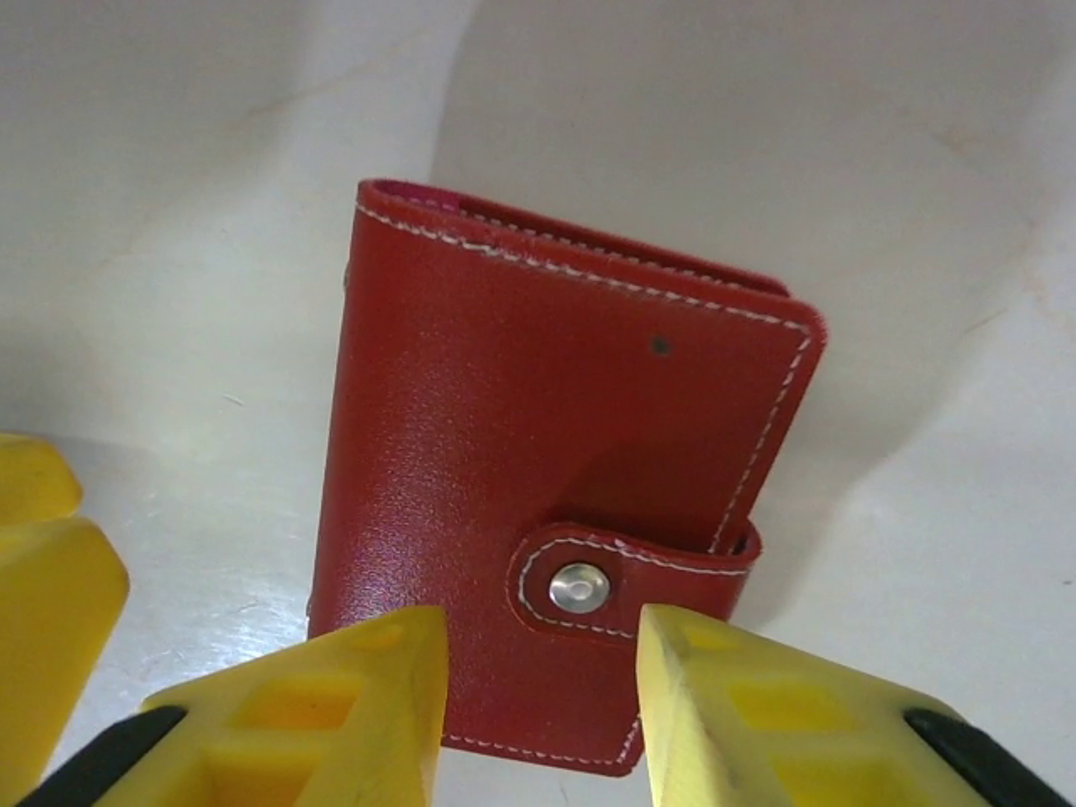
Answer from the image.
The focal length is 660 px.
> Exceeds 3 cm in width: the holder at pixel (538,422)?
yes
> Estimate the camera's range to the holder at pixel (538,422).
3.9 in
